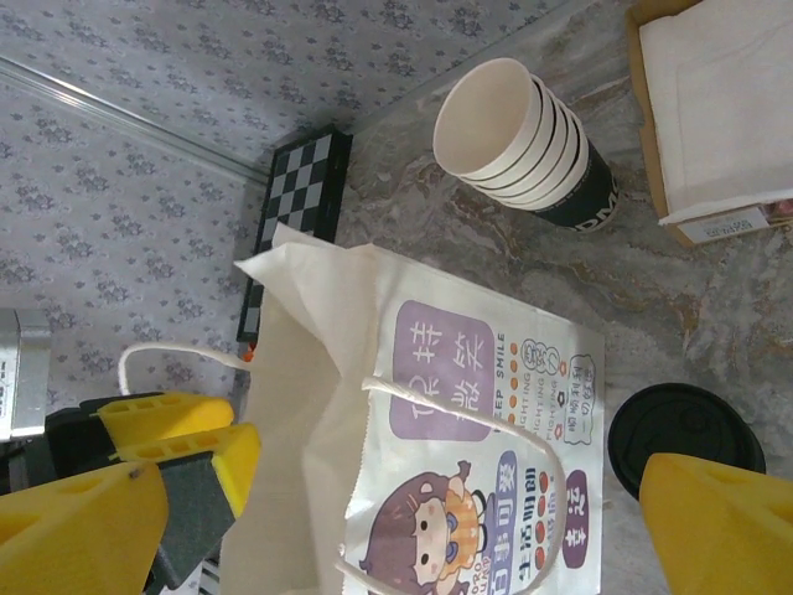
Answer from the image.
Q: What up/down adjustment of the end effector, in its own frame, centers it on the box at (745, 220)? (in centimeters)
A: 2.4 cm down
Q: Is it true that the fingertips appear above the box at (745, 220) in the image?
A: no
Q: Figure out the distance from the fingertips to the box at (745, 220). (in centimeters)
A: 36.2 cm
